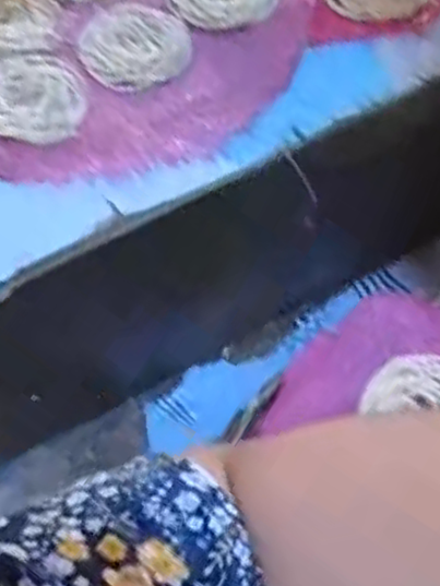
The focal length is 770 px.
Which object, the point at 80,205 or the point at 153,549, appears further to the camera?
the point at 80,205

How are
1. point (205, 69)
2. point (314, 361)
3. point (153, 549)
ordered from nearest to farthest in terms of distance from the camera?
point (153, 549) < point (314, 361) < point (205, 69)

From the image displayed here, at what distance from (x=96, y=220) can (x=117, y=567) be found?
273 mm

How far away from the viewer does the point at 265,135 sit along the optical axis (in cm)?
49.5

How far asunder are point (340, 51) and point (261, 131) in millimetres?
86

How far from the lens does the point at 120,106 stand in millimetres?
498

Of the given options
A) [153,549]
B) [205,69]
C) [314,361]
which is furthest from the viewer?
[205,69]

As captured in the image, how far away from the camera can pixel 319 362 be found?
436 millimetres

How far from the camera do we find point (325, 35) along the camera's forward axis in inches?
21.09

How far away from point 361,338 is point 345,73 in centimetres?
18.9

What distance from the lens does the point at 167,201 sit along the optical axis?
1.517 ft

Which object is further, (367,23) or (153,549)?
(367,23)

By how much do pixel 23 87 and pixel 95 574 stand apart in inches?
14.60

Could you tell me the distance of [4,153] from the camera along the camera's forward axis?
48.1 centimetres

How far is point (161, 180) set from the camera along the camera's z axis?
47.0 cm

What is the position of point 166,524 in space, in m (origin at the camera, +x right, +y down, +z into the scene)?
(-0.016, 0.071, 0.233)

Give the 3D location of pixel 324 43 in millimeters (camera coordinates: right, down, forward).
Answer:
(70, -167, 533)

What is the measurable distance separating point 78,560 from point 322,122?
14.16 inches

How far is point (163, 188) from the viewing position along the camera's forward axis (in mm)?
469

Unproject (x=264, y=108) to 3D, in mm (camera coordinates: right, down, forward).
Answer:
(28, -118, 506)

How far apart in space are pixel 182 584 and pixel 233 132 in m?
0.330

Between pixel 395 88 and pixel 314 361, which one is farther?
pixel 395 88

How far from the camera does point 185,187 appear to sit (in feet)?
1.526
